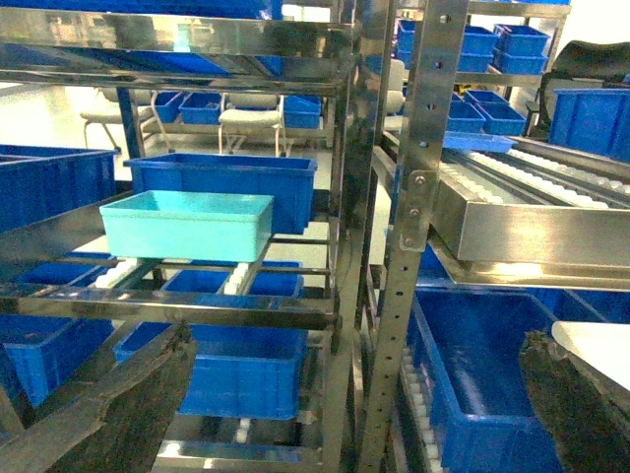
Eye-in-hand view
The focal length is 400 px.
Prompt: Can you see a perforated steel post?
Response: yes

